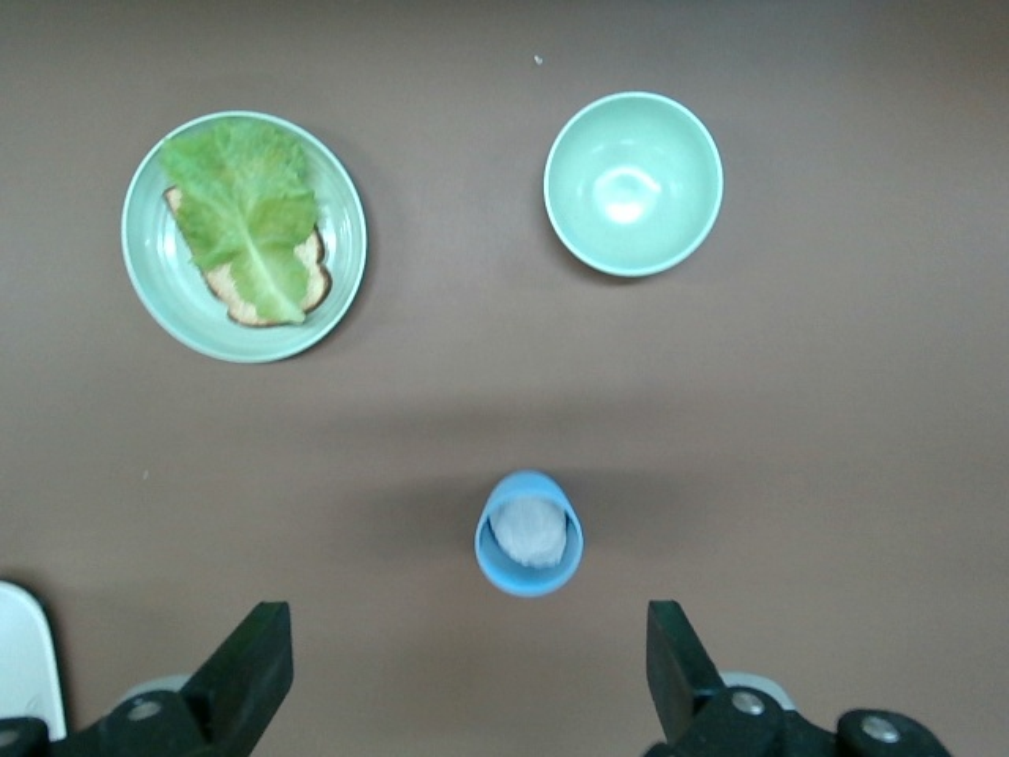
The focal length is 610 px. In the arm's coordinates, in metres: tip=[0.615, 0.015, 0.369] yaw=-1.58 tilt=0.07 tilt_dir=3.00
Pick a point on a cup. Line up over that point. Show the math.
Cup: at (513, 576)
Going straight down, the gripper lands at: (501, 391)
Error right in the picture: about 0.007 m
Error up in the picture: about -0.132 m
Picture right, in the arm's axes = (cos(yaw), sin(yaw)) = (cos(-1.58), sin(-1.58)) = (-0.009, -1.000)
Picture up, in the arm's axes = (-sin(yaw), cos(yaw)) = (1.000, -0.009)
Move = error right * picture right + error up * picture up = 0.007 * (-0.009, -1.000) + (-0.132) * (1.000, -0.009) = (-0.132, -0.006) m
Target = tip + move = (0.615, 0.015) + (-0.132, -0.006) = (0.483, 0.009) m
Length of the move = sqrt((-0.132)^2 + (-0.006)^2) = 0.132 m
Lined up before moving (within 0.02 m)? 0.132 >= 0.02, so no
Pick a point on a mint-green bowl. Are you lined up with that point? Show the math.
Mint-green bowl: at (632, 180)
Going straight down, the gripper lands at: (501, 391)
Error right in the picture: about 0.112 m
Error up in the picture: about 0.173 m
Picture right, in the arm's axes = (cos(yaw), sin(yaw)) = (cos(-1.58), sin(-1.58)) = (-0.009, -1.000)
Picture up, in the arm's axes = (-sin(yaw), cos(yaw)) = (1.000, -0.009)
Move = error right * picture right + error up * picture up = 0.112 * (-0.009, -1.000) + 0.173 * (1.000, -0.009) = (0.172, -0.114) m
Target = tip + move = (0.615, 0.015) + (0.172, -0.114) = (0.787, -0.099) m
Length of the move = sqrt(0.172^2 + (-0.114)^2) = 0.206 m
Lined up (within 0.02 m)? 0.206 >= 0.02, so no
